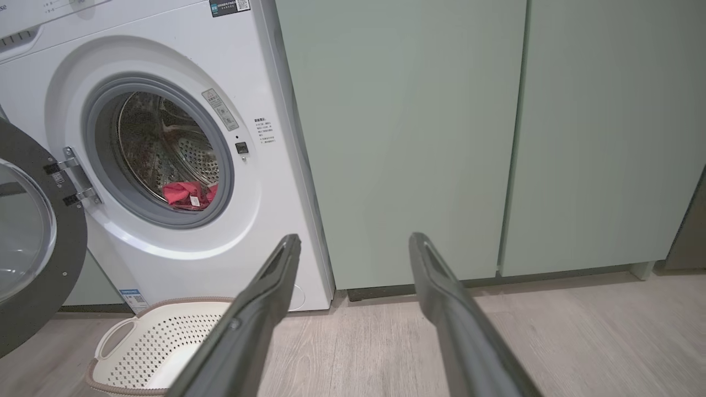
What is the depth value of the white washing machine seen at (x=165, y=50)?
477 millimetres
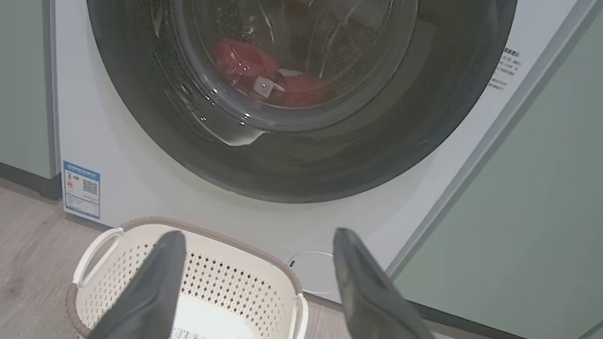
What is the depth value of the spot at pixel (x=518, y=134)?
558 millimetres
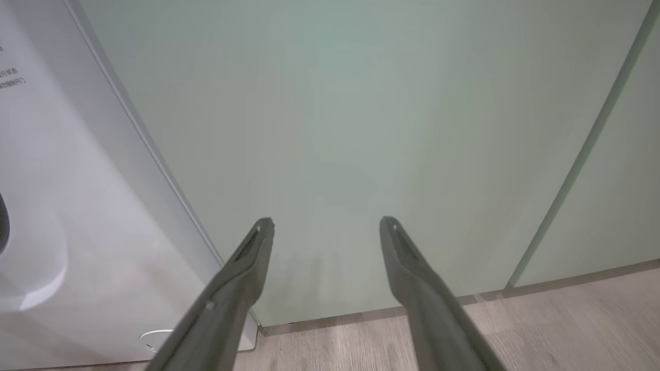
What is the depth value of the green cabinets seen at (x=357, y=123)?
235 millimetres
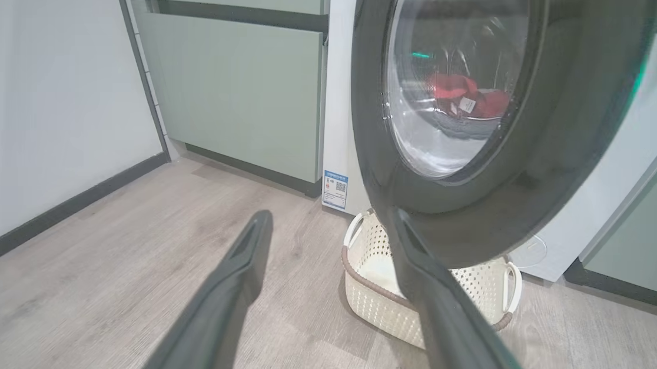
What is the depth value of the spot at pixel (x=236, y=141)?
901 millimetres
